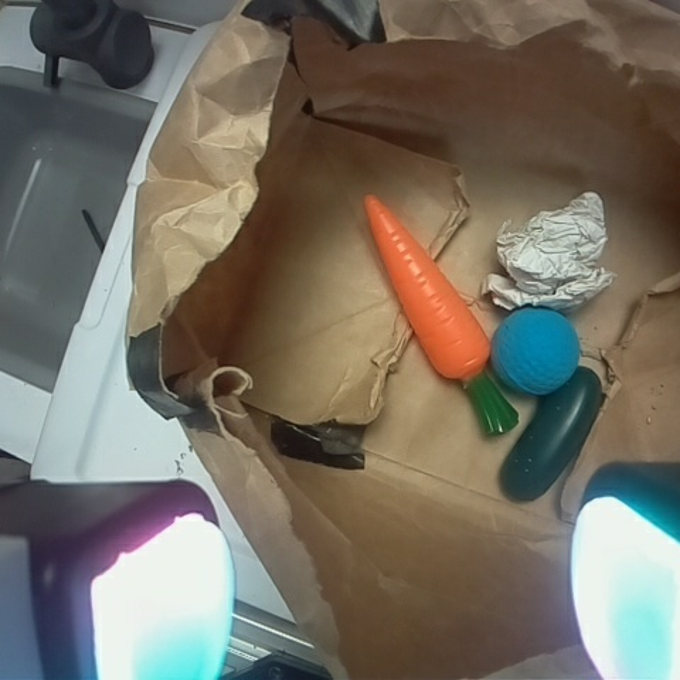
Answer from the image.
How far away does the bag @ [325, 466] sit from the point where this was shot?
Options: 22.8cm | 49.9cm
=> 22.8cm
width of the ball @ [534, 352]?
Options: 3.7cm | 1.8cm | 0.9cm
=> 3.7cm
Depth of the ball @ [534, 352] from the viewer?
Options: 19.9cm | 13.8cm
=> 19.9cm
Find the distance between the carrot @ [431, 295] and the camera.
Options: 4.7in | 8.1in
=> 8.1in
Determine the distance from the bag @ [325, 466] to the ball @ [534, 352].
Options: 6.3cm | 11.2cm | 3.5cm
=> 11.2cm
